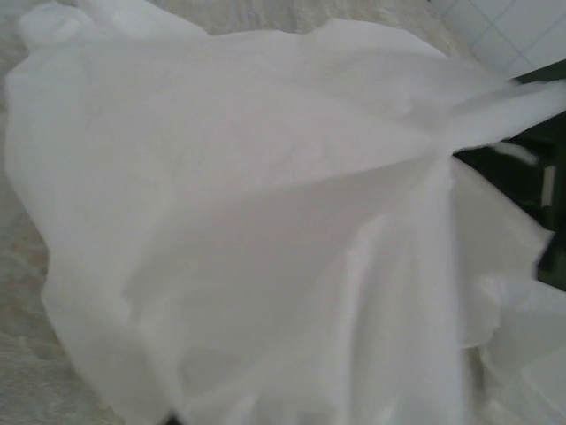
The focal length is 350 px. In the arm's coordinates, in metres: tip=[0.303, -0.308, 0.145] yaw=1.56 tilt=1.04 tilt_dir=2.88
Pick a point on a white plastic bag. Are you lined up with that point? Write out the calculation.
White plastic bag: at (234, 195)
Going straight down, the gripper lands at: (206, 370)
Error right in the image ≈ 0.008 m
Error up in the image ≈ 0.111 m
Image right, in the arm's axes = (cos(yaw), sin(yaw)) = (cos(1.56), sin(1.56)) = (0.011, 1.000)
Image up, in the arm's axes = (-sin(yaw), cos(yaw)) = (-1.000, 0.011)
Move = error right * image right + error up * image up = 0.008 * (0.011, 1.000) + 0.111 * (-1.000, 0.011) = (-0.111, 0.009) m
New position = tip + move = (0.303, -0.308) + (-0.111, 0.009) = (0.192, -0.299) m
Distance to move = sqrt((-0.111)^2 + 0.009^2) = 0.111 m
Lined up (within 0.02 m)? 0.111 >= 0.02, so no
